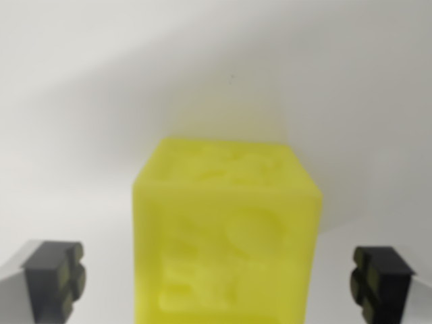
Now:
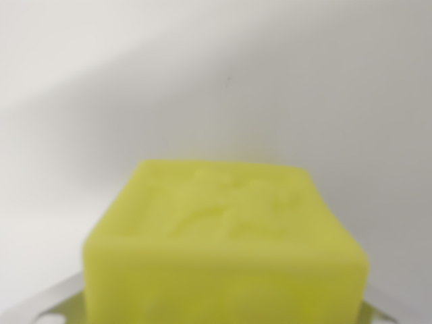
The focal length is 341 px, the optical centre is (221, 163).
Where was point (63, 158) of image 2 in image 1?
[85, 145]
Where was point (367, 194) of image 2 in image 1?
[352, 179]
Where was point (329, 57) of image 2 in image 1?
[319, 59]
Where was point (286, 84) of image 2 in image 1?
[282, 82]
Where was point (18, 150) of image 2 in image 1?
[45, 138]
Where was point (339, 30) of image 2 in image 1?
[328, 35]
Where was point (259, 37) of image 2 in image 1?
[258, 40]
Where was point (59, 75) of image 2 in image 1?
[83, 72]
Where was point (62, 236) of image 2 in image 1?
[82, 215]
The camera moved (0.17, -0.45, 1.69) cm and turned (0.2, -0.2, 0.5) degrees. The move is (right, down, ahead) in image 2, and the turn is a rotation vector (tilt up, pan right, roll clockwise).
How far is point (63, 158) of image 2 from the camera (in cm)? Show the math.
In image 1: (85, 145)
Lens distortion: small
Without the rotation = (85, 145) rotated by (-0.2, 0.2, -0.5) degrees = (86, 147)
Parallax in x = 86 - 63 = 23 px
Pixels from centre = 86 - 221 = -135 px
Depth = (focal length · move right - pixels from centre · move ahead) / parallax = (341 · 0.17 - (-135) · 1.69) / 23 = (57.97 - (-228.15)) / 23 = 286.12 / 23 = 12.4 cm
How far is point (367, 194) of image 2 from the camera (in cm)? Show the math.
In image 1: (352, 179)
Lens distortion: small
Without the rotation = (352, 179) rotated by (-0.2, 0.2, -0.5) degrees = (354, 179)
Parallax in y = 179 - 194 = -15 px
Pixels from centre = 179 - 163 = 16 px
Depth = (focal length · move down - pixels from centre · move ahead) / parallax = (341 · (-0.45) - 16 · 1.69) / (-15) = (-153.45 - 27.04) / (-15) = -180.49 / (-15) = 12.0 cm
